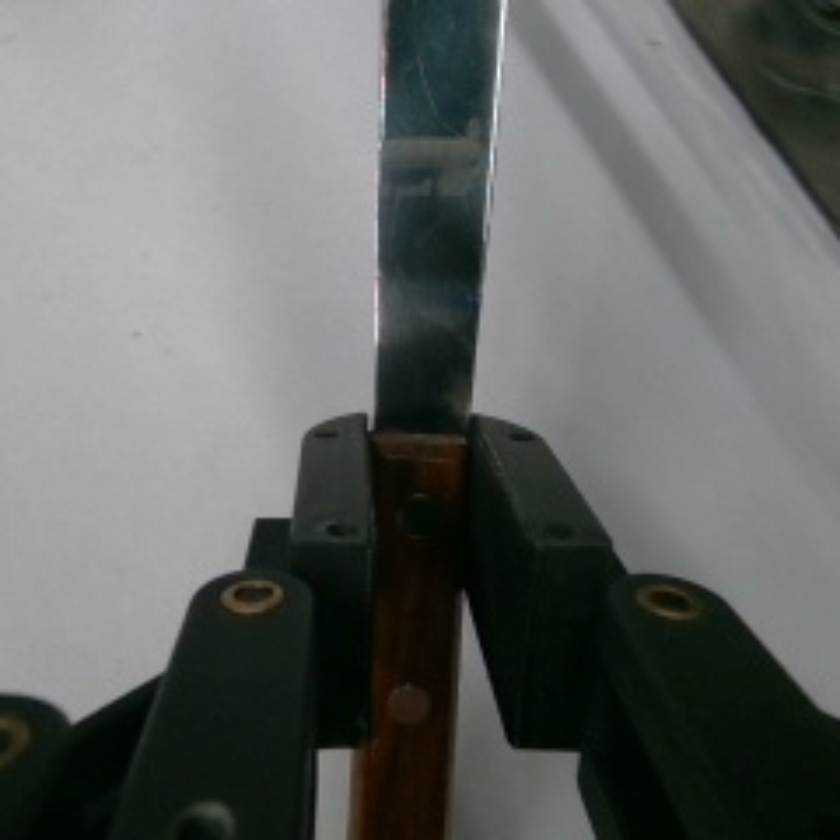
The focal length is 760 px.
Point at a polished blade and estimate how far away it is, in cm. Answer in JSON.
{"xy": [456, 166], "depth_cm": 8.2}
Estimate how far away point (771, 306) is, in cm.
14.6
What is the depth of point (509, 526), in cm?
7.4
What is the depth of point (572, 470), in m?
0.143
